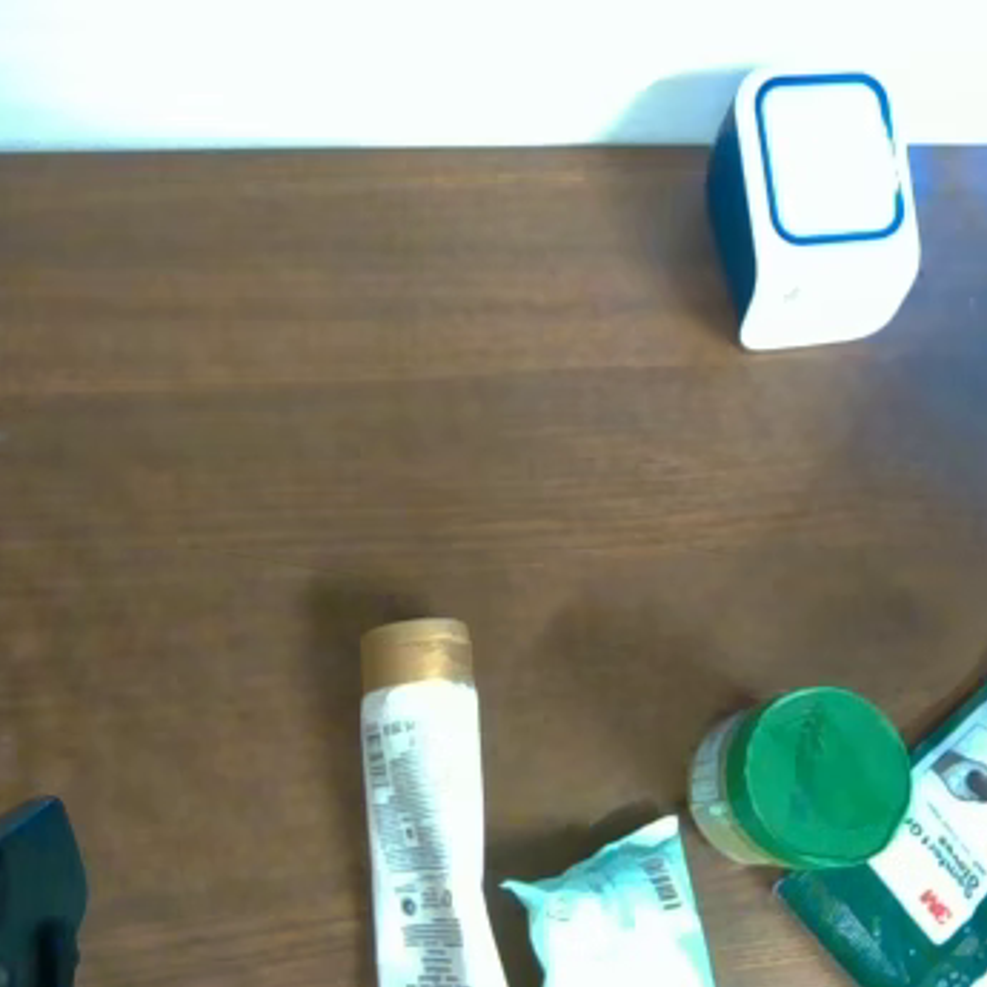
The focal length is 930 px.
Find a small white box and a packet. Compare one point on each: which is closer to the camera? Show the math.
Small white box: pixel (813, 215), depth: about 46.2 cm
Packet: pixel (616, 928), depth: about 36.5 cm
Comparison: 36.5 < 46.2
Closer: packet
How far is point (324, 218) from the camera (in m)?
0.508
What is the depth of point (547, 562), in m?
0.454
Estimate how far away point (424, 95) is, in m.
0.501
